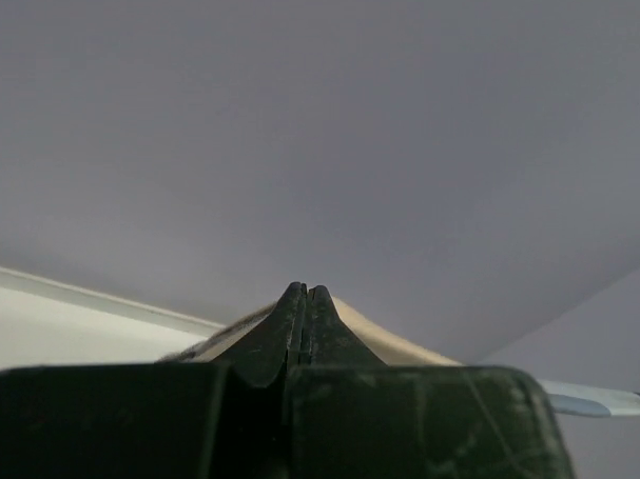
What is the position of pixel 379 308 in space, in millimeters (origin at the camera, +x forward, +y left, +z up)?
(783, -113, -132)

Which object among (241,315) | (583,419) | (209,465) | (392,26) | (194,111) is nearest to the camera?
(209,465)

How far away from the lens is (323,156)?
523 millimetres

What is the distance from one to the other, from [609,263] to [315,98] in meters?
0.682

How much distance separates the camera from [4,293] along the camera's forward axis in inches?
21.26

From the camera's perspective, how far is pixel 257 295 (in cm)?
70.3

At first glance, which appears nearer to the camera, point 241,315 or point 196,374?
point 196,374

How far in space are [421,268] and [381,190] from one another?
20.5 cm

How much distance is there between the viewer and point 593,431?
0.777 m

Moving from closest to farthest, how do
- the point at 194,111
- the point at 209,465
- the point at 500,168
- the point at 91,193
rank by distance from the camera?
the point at 209,465 < the point at 194,111 < the point at 91,193 < the point at 500,168

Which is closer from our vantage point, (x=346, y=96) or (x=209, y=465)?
(x=209, y=465)

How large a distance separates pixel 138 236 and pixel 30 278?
16.5 centimetres

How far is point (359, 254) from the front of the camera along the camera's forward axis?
66.5 centimetres

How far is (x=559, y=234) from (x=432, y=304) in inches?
10.07

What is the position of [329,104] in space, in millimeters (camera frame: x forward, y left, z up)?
(474, -11, 155)

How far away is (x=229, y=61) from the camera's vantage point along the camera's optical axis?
427 millimetres

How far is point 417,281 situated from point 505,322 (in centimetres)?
29.6

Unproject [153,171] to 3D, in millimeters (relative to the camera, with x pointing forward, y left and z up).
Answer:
(506, 204, 84)

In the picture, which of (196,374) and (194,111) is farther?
(194,111)

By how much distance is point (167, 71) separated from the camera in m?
0.425

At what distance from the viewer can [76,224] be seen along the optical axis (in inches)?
21.57

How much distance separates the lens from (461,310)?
82.9 cm

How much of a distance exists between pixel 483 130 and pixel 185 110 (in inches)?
14.33
